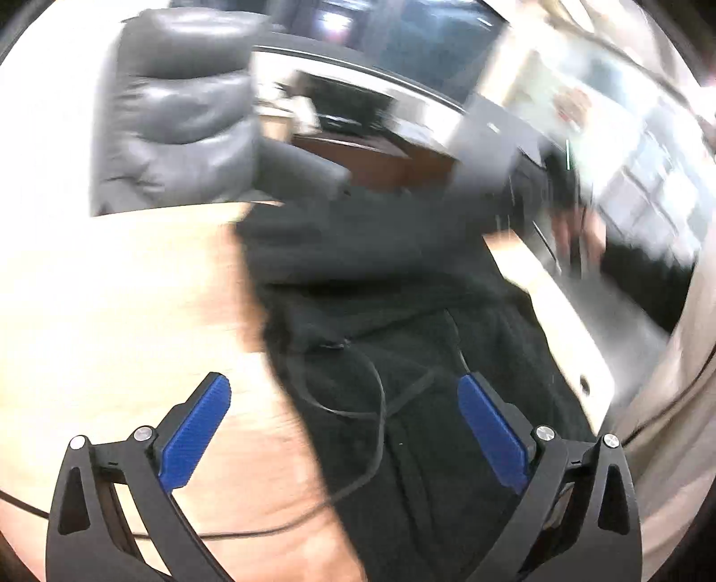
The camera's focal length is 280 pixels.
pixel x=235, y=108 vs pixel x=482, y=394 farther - pixel x=235, y=108
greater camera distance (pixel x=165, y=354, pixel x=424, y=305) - pixel x=424, y=305
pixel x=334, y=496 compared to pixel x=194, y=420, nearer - pixel x=194, y=420
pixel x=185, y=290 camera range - 279 mm
